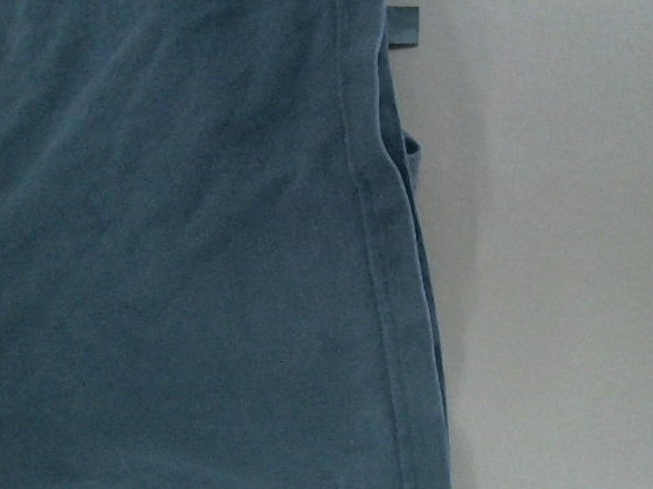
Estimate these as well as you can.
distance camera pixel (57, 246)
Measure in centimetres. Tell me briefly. 30.9 cm from the camera.
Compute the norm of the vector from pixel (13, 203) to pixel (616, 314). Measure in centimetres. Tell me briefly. Somewhere around 29.1 cm.
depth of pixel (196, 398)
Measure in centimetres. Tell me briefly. The camera is 29.4 cm from pixel (196, 398).
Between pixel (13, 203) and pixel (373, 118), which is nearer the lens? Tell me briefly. Pixel (373, 118) is closer.
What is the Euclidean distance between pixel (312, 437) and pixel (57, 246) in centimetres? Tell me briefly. Just about 15.9 cm.
